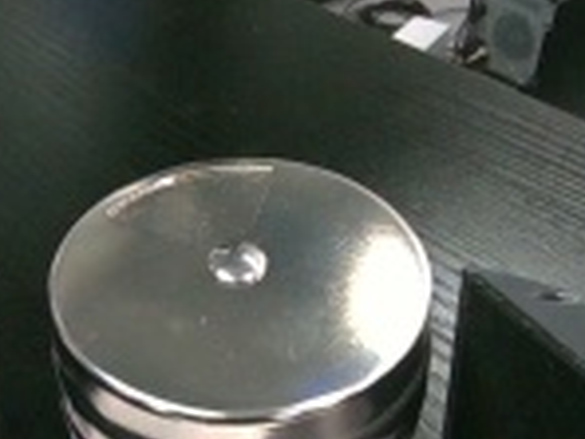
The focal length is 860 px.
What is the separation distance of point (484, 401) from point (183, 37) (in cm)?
21.9

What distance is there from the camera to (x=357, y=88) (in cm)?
26.8

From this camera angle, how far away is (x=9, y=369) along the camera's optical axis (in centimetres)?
18.2

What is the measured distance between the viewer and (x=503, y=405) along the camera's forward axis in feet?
0.31

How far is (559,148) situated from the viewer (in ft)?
0.80

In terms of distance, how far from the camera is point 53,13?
30.7 centimetres

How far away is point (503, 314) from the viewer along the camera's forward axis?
3.69 inches

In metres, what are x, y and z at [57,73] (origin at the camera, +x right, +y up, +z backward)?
(-0.077, 0.048, -0.276)

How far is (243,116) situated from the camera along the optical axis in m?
0.26

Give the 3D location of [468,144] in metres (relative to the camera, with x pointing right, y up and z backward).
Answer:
(0.046, 0.020, -0.247)

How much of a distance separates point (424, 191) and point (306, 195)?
0.15 m

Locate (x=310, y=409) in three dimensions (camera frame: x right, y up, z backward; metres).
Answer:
(0.001, -0.015, -0.068)

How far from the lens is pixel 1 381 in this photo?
0.18m

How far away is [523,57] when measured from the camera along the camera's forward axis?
157.9 cm
